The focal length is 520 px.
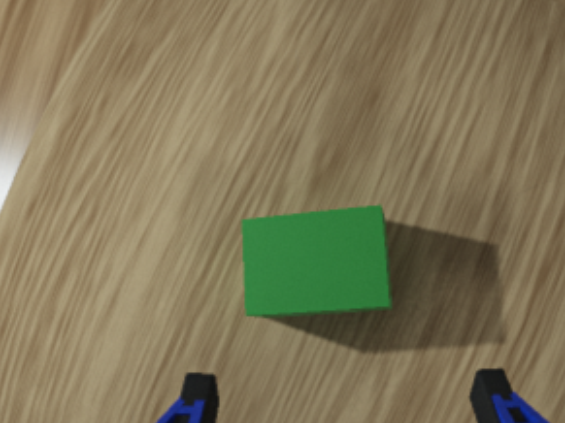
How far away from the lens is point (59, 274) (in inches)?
9.14

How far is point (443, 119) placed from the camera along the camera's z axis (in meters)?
0.202

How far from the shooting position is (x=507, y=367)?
0.174 metres

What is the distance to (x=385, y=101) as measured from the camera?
210 millimetres

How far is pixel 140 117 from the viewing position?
0.239m

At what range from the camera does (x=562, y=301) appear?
0.572 feet

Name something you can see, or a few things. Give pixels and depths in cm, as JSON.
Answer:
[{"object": "block", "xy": [317, 262], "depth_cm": 17.7}]

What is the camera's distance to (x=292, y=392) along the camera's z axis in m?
0.193
